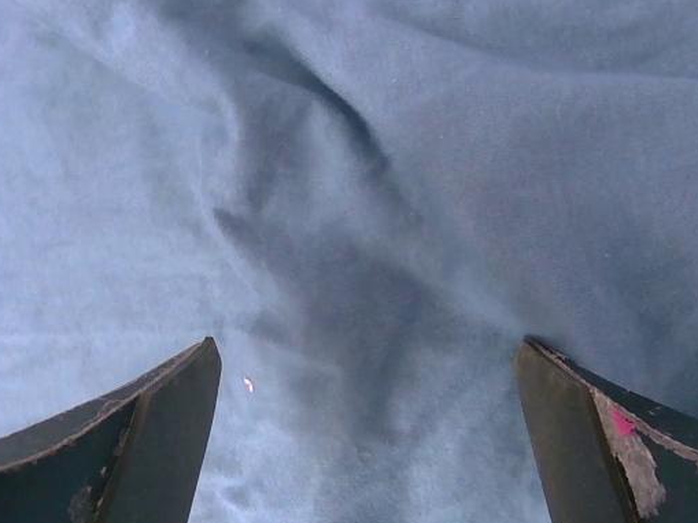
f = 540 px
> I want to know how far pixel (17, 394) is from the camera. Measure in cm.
21.5 cm
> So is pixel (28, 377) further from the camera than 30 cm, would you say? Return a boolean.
False
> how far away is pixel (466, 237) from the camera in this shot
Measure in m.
0.149 m
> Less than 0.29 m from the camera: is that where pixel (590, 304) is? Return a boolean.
True
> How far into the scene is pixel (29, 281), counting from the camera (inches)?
8.0 in
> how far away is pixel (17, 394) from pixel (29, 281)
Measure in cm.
4.9 cm
